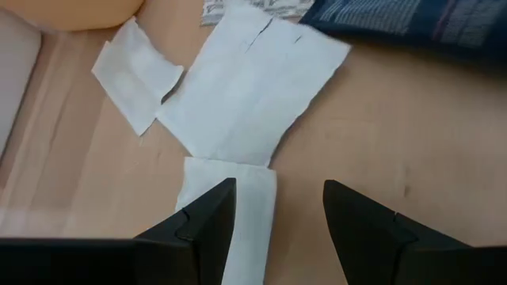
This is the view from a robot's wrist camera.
Input: Compute the distance along the gripper's forward axis from the finger tips to the white sachets at (237, 103). (Unit: inches) Tell me briefly.
Output: 1.8 in in the pointing direction.
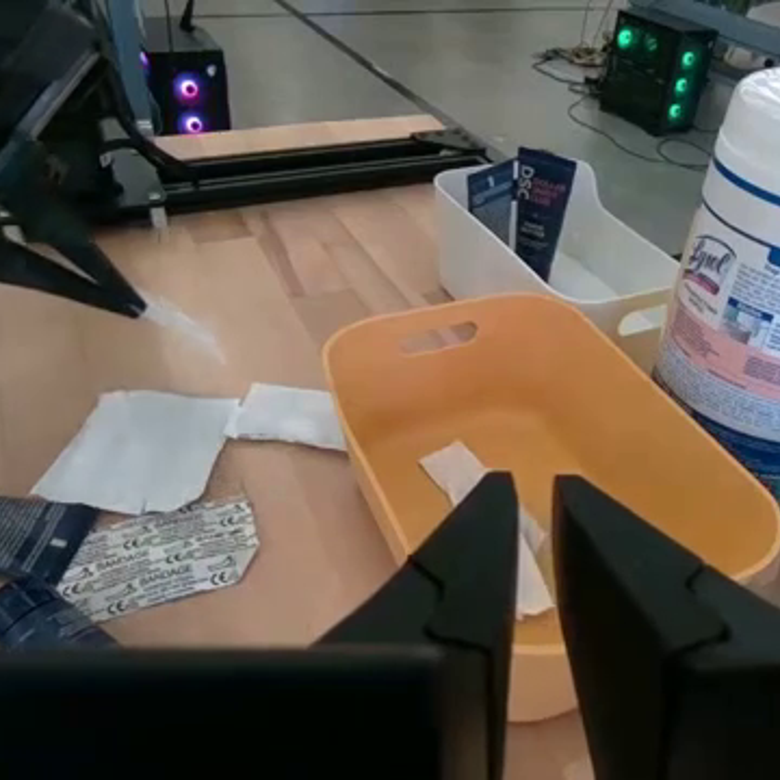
Input: Compute the distance along the gripper's forward axis from the finger tips to the silver printed sachet at (154, 551). (Unit: inches) Tell me briefly.
Output: 7.4 in in the pointing direction.
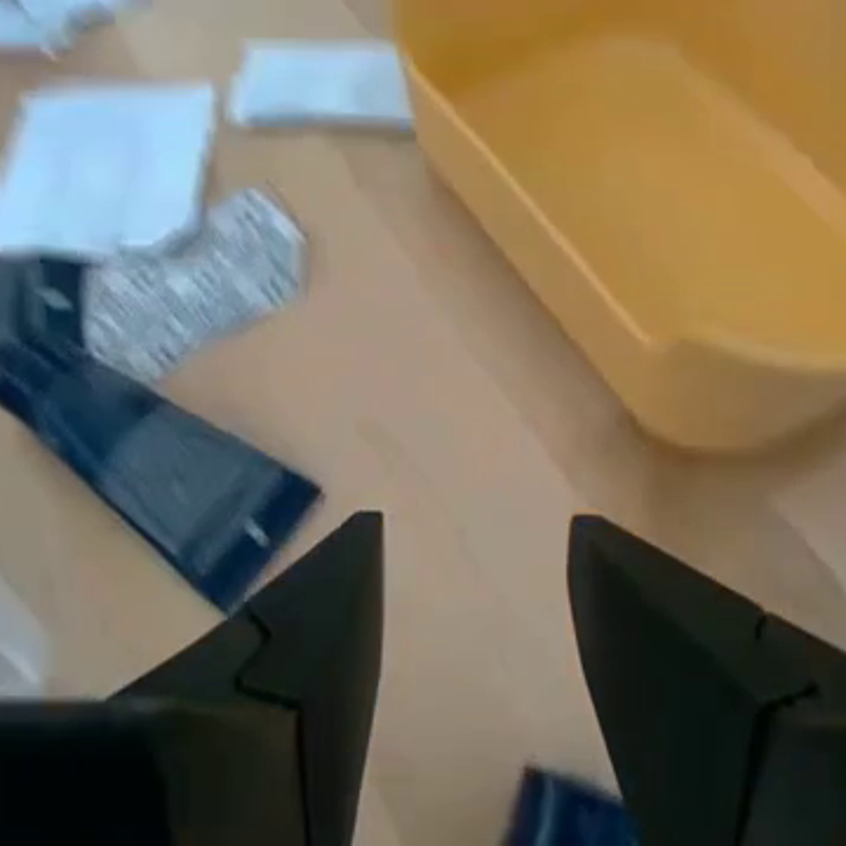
Input: Compute the distance along the gripper's forward axis from the finger tips to the black-and-white sachet at (193, 278). (Unit: inches) Tell me briefly.
Output: 6.9 in in the pointing direction.
